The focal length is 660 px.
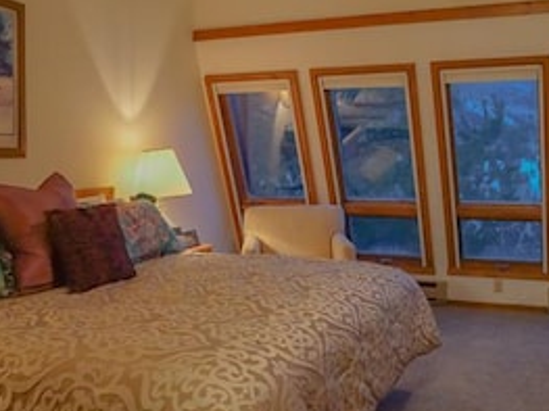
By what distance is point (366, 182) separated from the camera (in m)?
5.35

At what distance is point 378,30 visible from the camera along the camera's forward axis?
184 inches

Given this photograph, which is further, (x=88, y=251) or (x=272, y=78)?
(x=272, y=78)

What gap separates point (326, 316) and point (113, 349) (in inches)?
30.4

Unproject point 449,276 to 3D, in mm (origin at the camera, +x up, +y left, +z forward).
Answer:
(-544, -1382, 5148)

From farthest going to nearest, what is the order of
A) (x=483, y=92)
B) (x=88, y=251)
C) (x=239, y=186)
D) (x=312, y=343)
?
1. (x=239, y=186)
2. (x=483, y=92)
3. (x=88, y=251)
4. (x=312, y=343)

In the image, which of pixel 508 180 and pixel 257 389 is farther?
pixel 508 180

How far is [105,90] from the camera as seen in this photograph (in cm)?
431

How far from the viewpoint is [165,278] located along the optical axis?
3093mm

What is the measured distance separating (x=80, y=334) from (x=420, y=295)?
1.71 m

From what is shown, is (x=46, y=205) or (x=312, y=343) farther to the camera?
(x=46, y=205)

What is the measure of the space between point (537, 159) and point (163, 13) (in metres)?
2.98

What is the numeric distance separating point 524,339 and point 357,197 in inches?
70.1

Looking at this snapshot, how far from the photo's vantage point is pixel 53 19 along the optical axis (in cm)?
388

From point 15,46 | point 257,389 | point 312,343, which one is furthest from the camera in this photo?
point 15,46

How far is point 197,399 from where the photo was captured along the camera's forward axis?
1.80 meters

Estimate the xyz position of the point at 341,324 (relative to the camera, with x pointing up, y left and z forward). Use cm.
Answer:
(-43, -25, 246)

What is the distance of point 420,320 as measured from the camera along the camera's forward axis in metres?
3.18

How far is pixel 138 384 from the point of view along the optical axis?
6.16ft

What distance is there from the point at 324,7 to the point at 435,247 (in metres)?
2.05

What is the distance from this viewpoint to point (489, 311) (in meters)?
4.89

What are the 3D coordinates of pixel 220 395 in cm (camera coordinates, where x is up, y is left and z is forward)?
(-49, 14, 180)

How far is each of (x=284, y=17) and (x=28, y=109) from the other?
6.88ft
